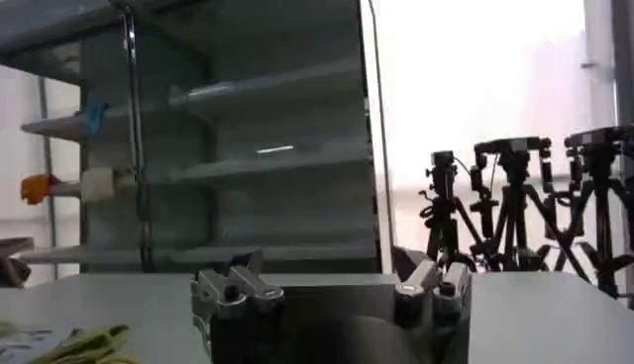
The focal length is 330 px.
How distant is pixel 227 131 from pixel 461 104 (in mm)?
1221

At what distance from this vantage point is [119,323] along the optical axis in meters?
0.517

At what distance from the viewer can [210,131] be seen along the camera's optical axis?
1.783 metres

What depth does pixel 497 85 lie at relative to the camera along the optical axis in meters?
1.594

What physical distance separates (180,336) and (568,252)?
4.284ft

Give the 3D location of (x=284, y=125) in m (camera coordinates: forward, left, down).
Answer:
(1.683, 0.185, -0.325)

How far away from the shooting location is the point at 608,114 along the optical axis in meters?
1.487

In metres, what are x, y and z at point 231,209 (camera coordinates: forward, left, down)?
(1.750, 0.478, 0.109)

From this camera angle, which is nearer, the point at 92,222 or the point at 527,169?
the point at 527,169

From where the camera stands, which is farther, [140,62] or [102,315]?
[140,62]

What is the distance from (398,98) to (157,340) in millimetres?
1539

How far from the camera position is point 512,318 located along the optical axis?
1.381ft

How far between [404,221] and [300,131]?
0.683 metres

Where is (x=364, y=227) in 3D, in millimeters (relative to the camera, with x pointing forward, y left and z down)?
(1548, -203, 180)

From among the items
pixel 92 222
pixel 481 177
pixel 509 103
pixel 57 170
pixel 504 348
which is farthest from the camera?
pixel 57 170

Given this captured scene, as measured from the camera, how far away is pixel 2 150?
100.30 inches

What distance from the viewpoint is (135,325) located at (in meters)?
0.510

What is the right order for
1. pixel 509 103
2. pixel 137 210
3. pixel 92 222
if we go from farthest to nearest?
pixel 92 222 → pixel 509 103 → pixel 137 210

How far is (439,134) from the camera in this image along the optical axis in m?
1.648

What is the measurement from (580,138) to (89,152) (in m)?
2.555

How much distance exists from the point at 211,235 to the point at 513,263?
139.6 centimetres

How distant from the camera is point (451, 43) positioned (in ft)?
5.377
